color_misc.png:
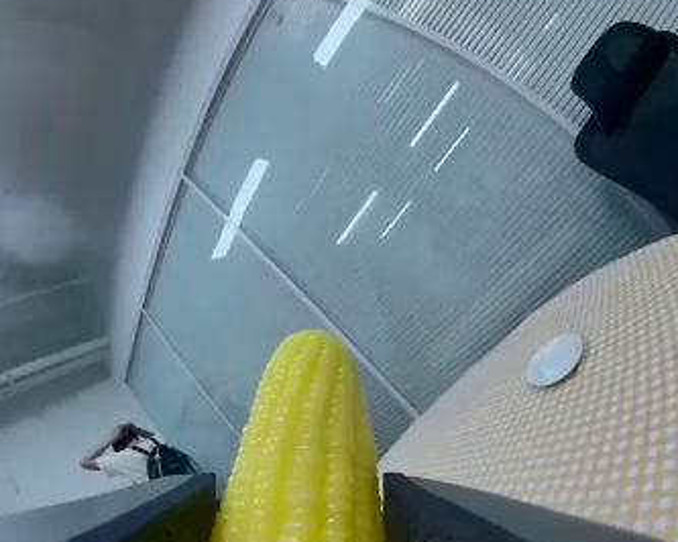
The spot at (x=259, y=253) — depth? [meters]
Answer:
1.40 meters
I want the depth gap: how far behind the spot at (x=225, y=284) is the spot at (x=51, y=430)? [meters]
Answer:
0.25 meters
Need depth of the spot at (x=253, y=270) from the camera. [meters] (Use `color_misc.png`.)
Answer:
1.44 meters
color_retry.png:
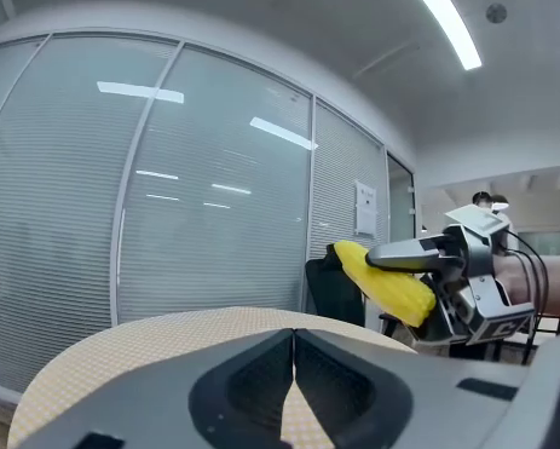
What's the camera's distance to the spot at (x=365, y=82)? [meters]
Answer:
1.92 meters
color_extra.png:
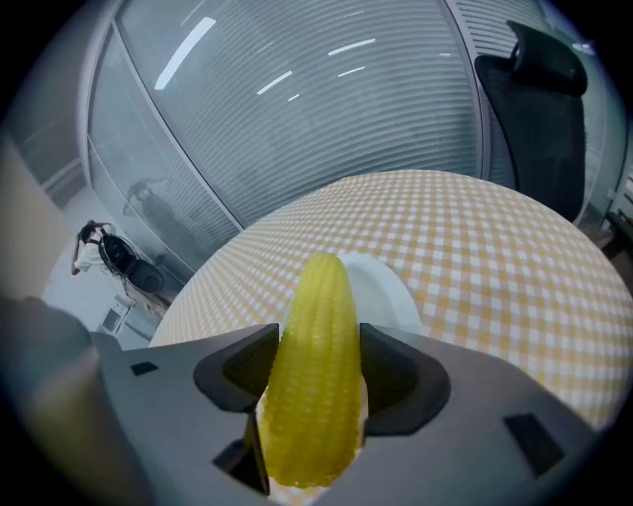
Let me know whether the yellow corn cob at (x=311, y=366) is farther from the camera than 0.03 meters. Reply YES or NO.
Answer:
YES
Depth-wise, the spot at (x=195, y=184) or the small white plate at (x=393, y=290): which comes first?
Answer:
The small white plate at (x=393, y=290)
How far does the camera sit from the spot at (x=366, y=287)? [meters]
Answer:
0.13 meters
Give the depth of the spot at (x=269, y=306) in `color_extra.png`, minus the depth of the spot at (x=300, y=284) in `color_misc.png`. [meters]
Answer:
-1.15 meters
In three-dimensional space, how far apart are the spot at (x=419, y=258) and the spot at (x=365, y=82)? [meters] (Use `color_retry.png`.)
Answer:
2.74 meters
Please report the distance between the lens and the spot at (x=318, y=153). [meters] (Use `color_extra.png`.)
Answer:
0.42 meters
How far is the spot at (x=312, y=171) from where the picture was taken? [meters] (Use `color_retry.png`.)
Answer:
1.29 meters
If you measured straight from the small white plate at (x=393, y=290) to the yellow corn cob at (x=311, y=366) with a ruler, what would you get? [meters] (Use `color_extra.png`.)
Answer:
0.09 meters
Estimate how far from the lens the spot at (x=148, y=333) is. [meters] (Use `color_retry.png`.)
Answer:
0.45 meters
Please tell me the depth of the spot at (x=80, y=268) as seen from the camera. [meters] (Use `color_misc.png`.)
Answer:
2.29 meters
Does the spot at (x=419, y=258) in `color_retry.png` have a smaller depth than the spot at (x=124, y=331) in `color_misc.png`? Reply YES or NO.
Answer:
YES
